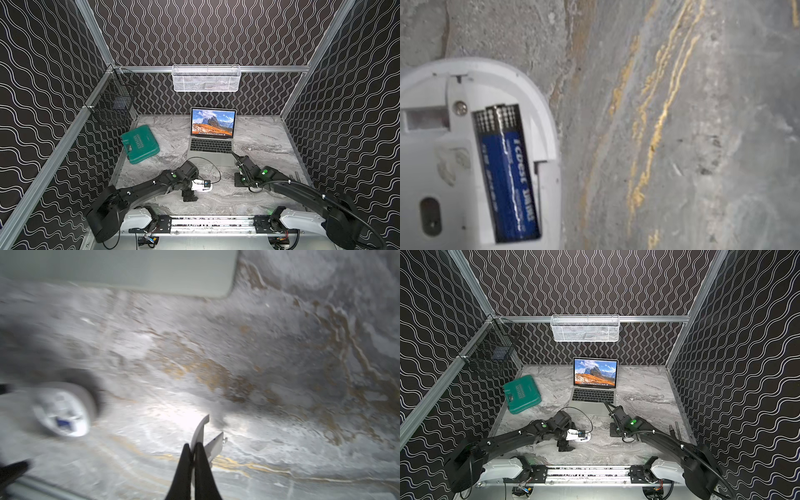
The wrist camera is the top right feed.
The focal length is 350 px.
Question: What is the distance between the camera and the spot at (423, 20) in cm? No need to be exact.
Answer: Approximately 14 centimetres

Question: Which one is farther, camera-wise: the wireless mouse located at (460, 238) or the spot at (546, 31)?
Answer: The spot at (546, 31)

Question: So how much further back is the marble table located at (741, 148) than the blue battery located at (507, 174), then in cm? No need to be exact.
Answer: Approximately 3 centimetres

